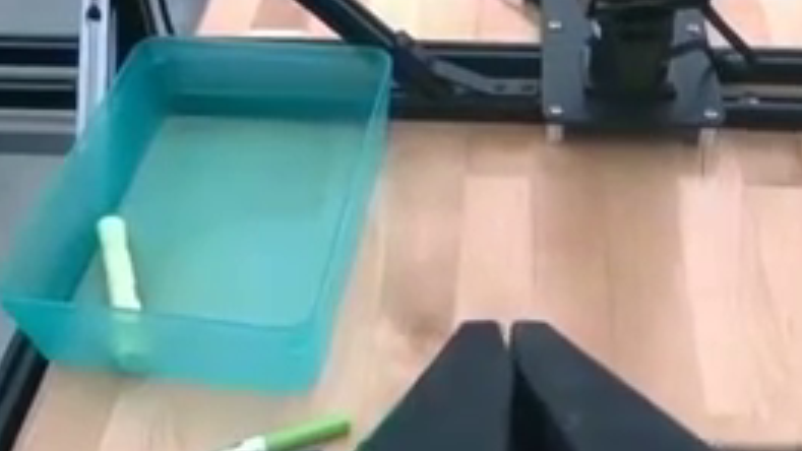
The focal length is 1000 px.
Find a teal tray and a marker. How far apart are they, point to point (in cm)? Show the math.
Teal tray: at (233, 138), depth ≈ 72.8 cm
Marker: at (315, 434), depth ≈ 53.3 cm
Offset in the image plane ≈ 19.2 cm
Depth offset = 72.8 − 53.3 = 19.5 cm
Total distance = √(offset in the image plane² + depth offset²) = √(19.2² + 19.5²) = 27.4 cm
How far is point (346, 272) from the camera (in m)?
0.599
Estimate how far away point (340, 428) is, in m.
0.537
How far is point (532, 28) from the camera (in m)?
0.806
